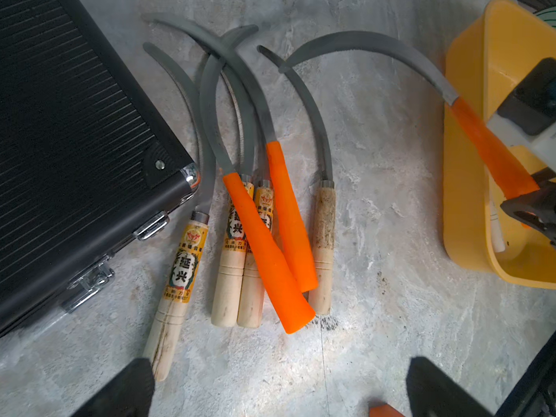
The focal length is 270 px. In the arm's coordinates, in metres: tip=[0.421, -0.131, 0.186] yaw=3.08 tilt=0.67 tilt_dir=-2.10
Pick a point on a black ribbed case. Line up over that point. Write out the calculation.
Black ribbed case: pixel (27, 138)
Going straight down, the gripper lands at: (221, 296)
Offset right in the picture ≈ -0.129 m
Offset up in the picture ≈ 0.104 m
Picture right, in the arm's axes = (cos(yaw), sin(yaw)) = (cos(3.08), sin(3.08)) = (-0.998, 0.062)
Picture up, in the arm's axes = (-sin(yaw), cos(yaw)) = (-0.062, -0.998)
Move = offset right * picture right + offset up * picture up = -0.129 * (-0.998, 0.062) + 0.104 * (-0.062, -0.998) = (0.122, -0.112) m
Target = tip + move = (0.421, -0.131) + (0.122, -0.112) = (0.543, -0.243) m
Length of the move = sqrt(0.122^2 + (-0.112)^2) = 0.166 m
Lined up before the move (within 0.02 m)? 0.166 >= 0.02, so no
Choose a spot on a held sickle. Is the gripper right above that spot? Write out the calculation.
Held sickle: pixel (488, 146)
Going straight down, the gripper lands at: (221, 296)
Offset right in the picture ≈ 0.230 m
Offset up in the picture ≈ 0.127 m
Picture right, in the arm's axes = (cos(yaw), sin(yaw)) = (cos(3.08), sin(3.08)) = (-0.998, 0.062)
Picture up, in the arm's axes = (-sin(yaw), cos(yaw)) = (-0.062, -0.998)
Move = offset right * picture right + offset up * picture up = 0.230 * (-0.998, 0.062) + 0.127 * (-0.062, -0.998) = (-0.237, -0.112) m
Target = tip + move = (0.421, -0.131) + (-0.237, -0.112) = (0.184, -0.243) m
Length of the move = sqrt((-0.237)^2 + (-0.112)^2) = 0.262 m
Lined up (within 0.02 m)? 0.262 >= 0.02, so no
